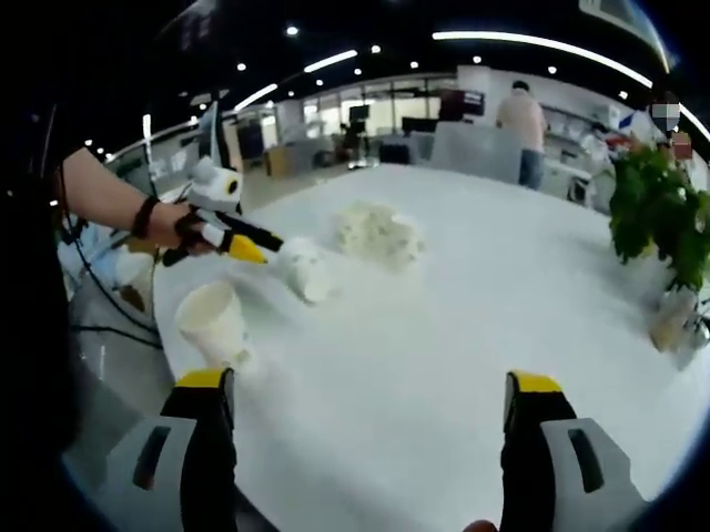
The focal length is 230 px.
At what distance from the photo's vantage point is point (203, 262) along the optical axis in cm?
45.7

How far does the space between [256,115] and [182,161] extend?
89.12 inches

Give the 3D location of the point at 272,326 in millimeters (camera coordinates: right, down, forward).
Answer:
(-127, 76, 293)

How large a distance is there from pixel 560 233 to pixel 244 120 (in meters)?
6.585

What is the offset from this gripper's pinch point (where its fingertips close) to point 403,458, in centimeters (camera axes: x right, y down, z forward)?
(1.9, 10.5, 2.4)

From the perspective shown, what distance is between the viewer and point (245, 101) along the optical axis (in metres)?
4.257

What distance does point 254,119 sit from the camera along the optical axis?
4.575 metres

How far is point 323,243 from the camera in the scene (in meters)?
0.478

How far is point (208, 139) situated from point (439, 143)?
1010 millimetres

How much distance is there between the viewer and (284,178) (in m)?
4.995

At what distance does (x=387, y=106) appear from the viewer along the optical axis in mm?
4643

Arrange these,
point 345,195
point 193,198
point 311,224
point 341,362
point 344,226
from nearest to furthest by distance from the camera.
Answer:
point 341,362, point 193,198, point 344,226, point 311,224, point 345,195

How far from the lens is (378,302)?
12.65 inches

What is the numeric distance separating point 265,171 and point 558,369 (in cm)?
635.3

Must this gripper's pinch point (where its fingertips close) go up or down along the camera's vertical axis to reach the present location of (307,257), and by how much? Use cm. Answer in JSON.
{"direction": "up", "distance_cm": 7.2}

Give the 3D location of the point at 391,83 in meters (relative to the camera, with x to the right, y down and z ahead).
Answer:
(0.567, -4.416, 4.279)

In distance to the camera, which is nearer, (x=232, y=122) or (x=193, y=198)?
(x=193, y=198)

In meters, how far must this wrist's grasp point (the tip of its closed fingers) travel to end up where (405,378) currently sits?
0.114

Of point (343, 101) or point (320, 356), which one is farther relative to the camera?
point (343, 101)

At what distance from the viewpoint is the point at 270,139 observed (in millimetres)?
4931

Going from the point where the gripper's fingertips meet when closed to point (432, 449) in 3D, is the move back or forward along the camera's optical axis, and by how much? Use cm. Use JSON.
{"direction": "forward", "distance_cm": 2.8}

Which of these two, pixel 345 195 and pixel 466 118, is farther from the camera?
pixel 466 118

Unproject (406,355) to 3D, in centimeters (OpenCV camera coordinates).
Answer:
(4.4, 9.4, 24.7)

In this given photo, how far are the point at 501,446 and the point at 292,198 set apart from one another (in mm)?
846

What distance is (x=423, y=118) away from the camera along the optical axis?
173.83 inches

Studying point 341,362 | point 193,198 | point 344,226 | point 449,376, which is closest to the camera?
point 449,376

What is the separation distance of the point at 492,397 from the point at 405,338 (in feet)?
0.401
